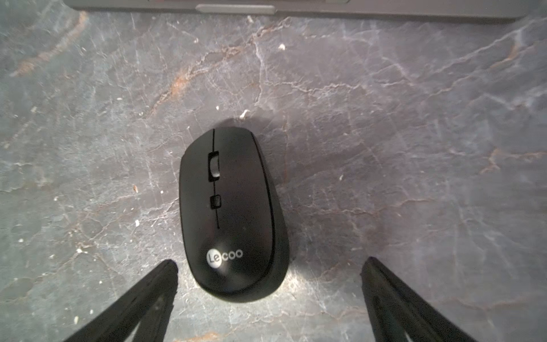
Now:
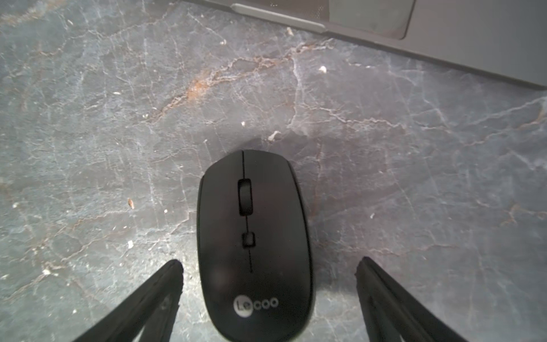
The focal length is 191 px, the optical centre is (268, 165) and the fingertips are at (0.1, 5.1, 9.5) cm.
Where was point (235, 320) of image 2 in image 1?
[206, 270]
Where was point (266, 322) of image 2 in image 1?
[232, 270]
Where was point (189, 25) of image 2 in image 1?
[168, 32]
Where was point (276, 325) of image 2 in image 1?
[242, 273]
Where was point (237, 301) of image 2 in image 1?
[209, 255]
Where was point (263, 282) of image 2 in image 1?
[228, 236]
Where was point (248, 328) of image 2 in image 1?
[217, 276]
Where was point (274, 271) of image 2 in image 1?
[238, 226]
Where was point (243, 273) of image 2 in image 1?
[212, 230]
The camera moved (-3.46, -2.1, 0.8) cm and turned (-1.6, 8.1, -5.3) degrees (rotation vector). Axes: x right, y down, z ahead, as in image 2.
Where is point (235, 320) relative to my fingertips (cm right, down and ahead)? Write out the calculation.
Same point in image 1: (206, 270)
Lens distortion: small
Without the rotation = (206, 270) rotated by (1.6, -8.1, 5.3) degrees = (166, 262)
Parallax in x = 166 − 235 = -69 px
Pixels from centre = 166 − 268 = -102 px
Depth = (focal length × move right − pixels from centre × move ahead) ÷ parallax = (191 × (-3.46) − (-102) × 0.8) ÷ (-69) = (-660.86 − (-81.6)) ÷ (-69) = -579.26 ÷ (-69) = 8.4 cm
Right of the camera ≈ -1.5 cm
Down from the camera ≈ 6.3 cm
From the fingertips = (right, down, depth) − fingertips = (-1.5, 6.3, 8.4) − (0.1, 5.1, 9.5) = (-1.6, 1.2, -1.1) cm
Would closing now pinch that exact spot? yes
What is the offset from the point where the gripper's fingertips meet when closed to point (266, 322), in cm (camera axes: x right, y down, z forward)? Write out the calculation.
Same point in image 1: (232, 270)
Lens distortion: small
Without the rotation = (232, 270) rotated by (1.6, -8.1, 5.3) degrees = (194, 262)
Parallax in x = 194 − 266 = -72 px
Pixels from centre = 194 − 268 = -74 px
Depth = (focal length × move right − pixels from centre × move ahead) ÷ parallax = (191 × (-3.46) − (-74) × 0.8) ÷ (-72) = (-660.86 − (-59.2)) ÷ (-72) = -601.66 ÷ (-72) = 8.4 cm
Right of the camera ≈ -0.1 cm
Down from the camera ≈ 6.4 cm
From the fingertips = (right, down, depth) − fingertips = (-0.1, 6.4, 8.4) − (0.1, 5.1, 9.5) = (-0.2, 1.3, -1.1) cm
Would closing now pinch that exact spot? yes
